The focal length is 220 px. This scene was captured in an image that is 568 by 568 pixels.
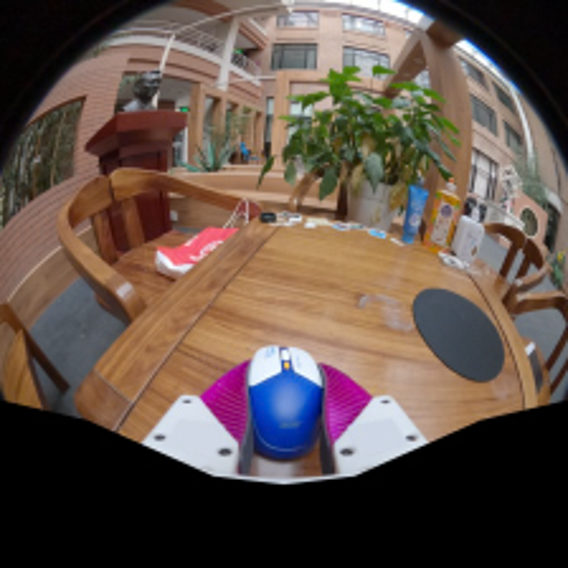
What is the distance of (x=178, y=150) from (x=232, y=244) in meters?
6.372

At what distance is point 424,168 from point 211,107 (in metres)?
6.237

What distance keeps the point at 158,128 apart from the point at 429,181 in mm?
1993

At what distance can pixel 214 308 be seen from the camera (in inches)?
10.93

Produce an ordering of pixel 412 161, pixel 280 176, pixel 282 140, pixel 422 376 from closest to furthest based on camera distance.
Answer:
pixel 422 376 → pixel 412 161 → pixel 280 176 → pixel 282 140

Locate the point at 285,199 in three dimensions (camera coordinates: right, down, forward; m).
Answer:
(0.007, -0.649, 1.627)

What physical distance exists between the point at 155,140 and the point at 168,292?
1457 mm

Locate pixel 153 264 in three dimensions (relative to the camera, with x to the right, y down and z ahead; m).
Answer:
(-0.464, -0.065, 0.688)

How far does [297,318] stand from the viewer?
27.5 cm

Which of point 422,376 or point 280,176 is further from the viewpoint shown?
point 280,176

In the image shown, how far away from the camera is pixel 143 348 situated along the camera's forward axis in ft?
0.677

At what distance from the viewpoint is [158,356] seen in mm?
202

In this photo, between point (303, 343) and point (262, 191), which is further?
point (262, 191)

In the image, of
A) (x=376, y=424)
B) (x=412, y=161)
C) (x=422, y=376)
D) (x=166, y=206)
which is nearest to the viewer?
(x=376, y=424)

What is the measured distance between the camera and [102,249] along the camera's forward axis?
2.063 feet

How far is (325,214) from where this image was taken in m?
1.380

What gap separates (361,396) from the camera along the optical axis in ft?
0.351

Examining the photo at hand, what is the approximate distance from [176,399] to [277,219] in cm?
49.8

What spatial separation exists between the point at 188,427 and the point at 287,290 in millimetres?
257

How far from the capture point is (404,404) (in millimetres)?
174

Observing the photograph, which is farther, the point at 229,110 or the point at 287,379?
the point at 229,110

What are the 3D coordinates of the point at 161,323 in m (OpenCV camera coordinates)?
(-0.153, 0.050, 0.243)

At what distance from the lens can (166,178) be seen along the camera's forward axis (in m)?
0.791
